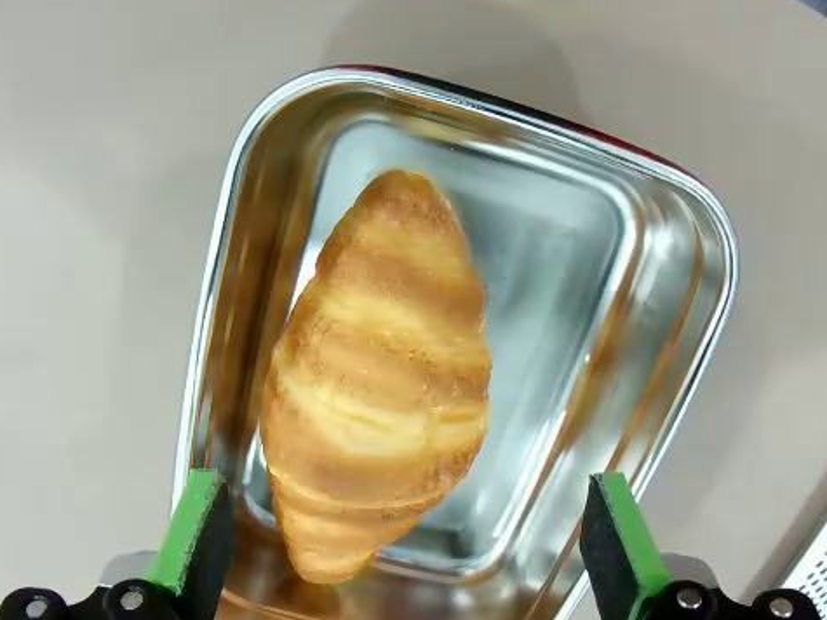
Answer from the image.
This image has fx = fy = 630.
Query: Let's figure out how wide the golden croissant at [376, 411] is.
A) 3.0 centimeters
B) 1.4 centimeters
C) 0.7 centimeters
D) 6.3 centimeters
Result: D) 6.3 centimeters
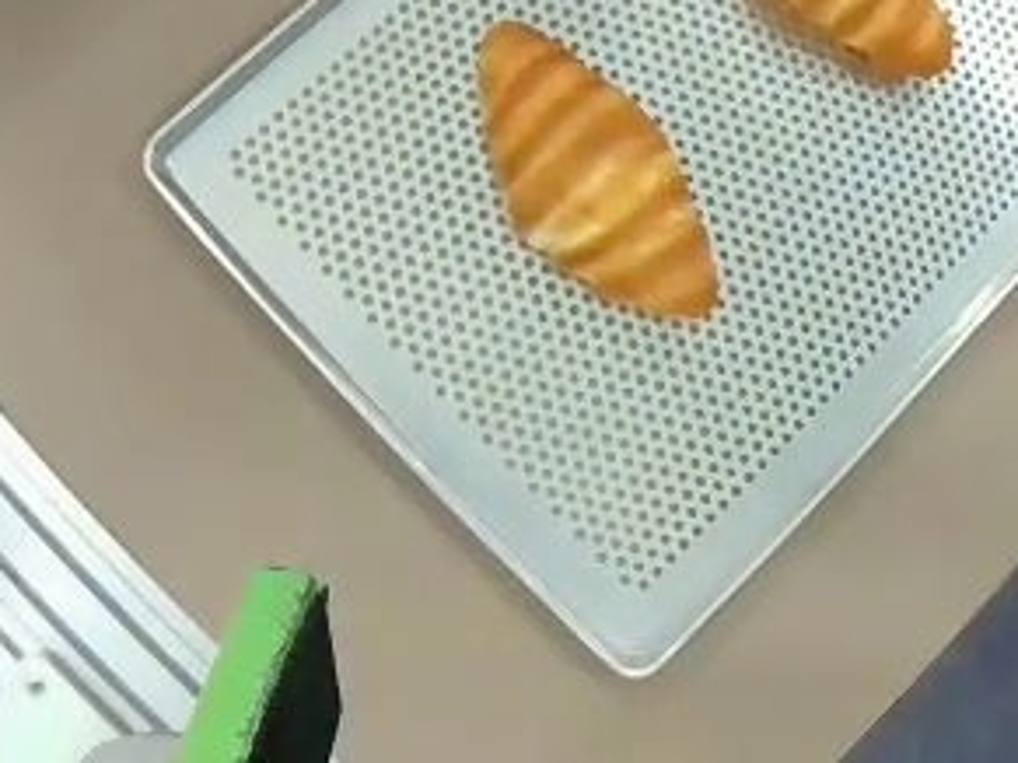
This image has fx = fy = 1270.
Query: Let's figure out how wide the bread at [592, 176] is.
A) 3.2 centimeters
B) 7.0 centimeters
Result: B) 7.0 centimeters
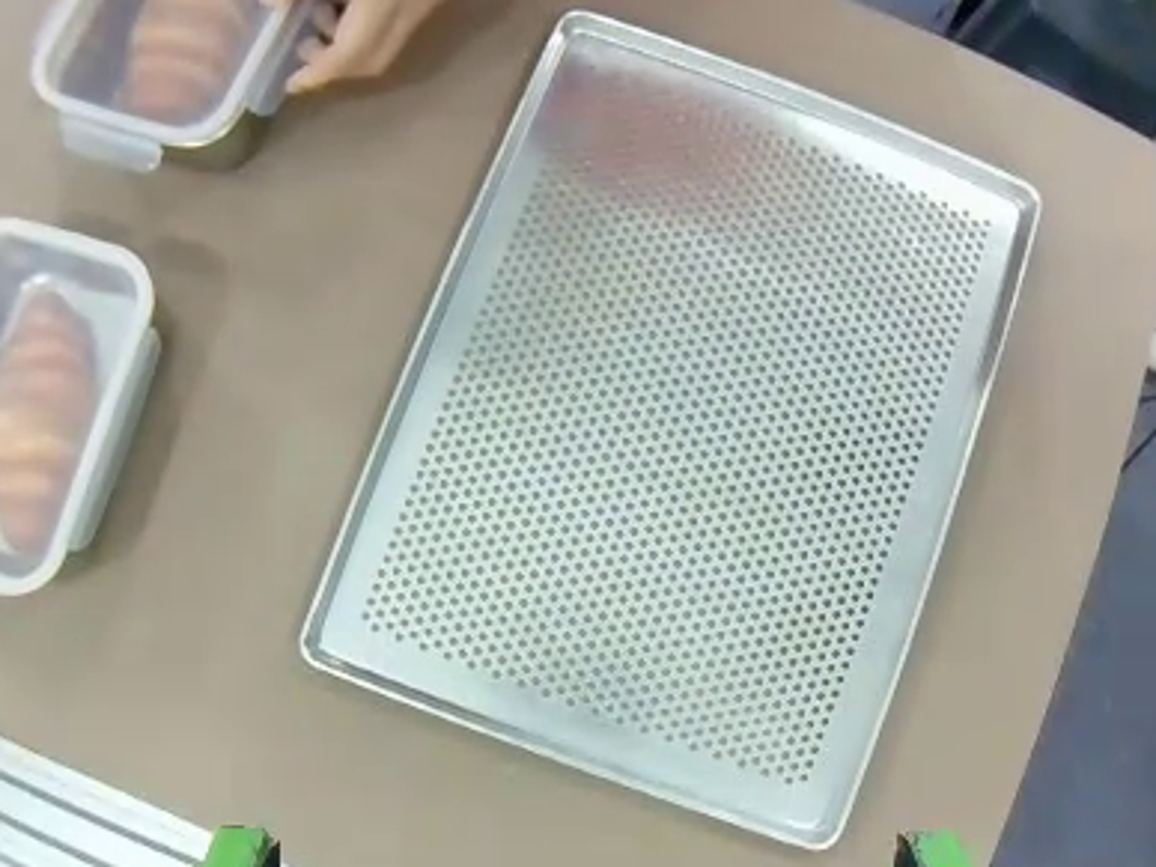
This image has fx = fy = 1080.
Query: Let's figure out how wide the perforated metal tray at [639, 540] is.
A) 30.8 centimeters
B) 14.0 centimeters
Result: A) 30.8 centimeters
